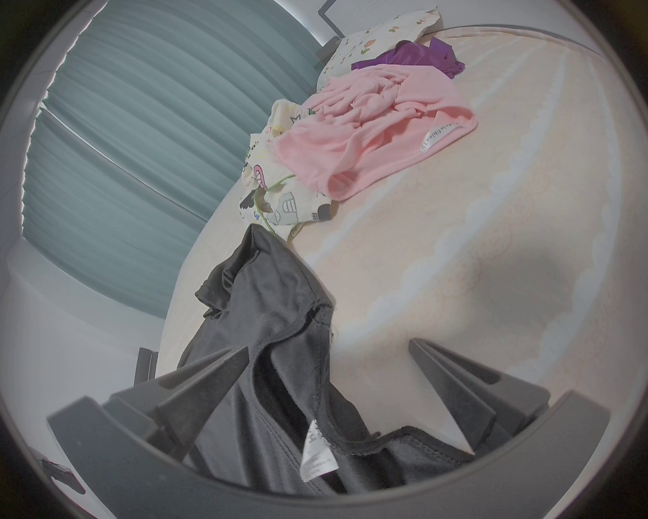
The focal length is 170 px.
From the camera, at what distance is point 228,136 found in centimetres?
104.5

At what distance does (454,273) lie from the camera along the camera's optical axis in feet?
0.27

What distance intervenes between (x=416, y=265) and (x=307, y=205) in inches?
4.43

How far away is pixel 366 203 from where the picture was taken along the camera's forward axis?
0.482 feet

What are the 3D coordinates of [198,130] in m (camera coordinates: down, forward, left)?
(-0.943, 0.926, 0.915)

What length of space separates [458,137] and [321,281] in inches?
6.83

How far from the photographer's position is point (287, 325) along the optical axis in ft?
0.42

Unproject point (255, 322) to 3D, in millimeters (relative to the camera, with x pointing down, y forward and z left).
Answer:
(59, 153, 63)

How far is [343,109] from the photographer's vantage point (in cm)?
18.3

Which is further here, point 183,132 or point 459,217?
point 183,132

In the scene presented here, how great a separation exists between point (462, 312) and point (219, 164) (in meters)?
1.59

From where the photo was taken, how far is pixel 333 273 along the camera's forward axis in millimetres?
137

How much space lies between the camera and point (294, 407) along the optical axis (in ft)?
0.31

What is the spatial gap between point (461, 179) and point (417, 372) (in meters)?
0.13

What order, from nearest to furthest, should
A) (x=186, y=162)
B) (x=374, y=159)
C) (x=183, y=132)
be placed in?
1. (x=374, y=159)
2. (x=183, y=132)
3. (x=186, y=162)

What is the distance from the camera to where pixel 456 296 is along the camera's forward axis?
7.6cm

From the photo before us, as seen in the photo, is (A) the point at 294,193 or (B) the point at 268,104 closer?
(A) the point at 294,193

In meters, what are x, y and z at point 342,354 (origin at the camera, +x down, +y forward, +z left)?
(0.060, 0.102, -0.012)

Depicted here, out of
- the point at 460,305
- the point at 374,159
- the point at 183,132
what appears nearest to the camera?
the point at 460,305

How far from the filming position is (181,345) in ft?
1.13

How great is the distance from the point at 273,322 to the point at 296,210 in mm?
107

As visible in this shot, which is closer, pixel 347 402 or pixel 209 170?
pixel 347 402

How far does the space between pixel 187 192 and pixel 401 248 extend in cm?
166.0
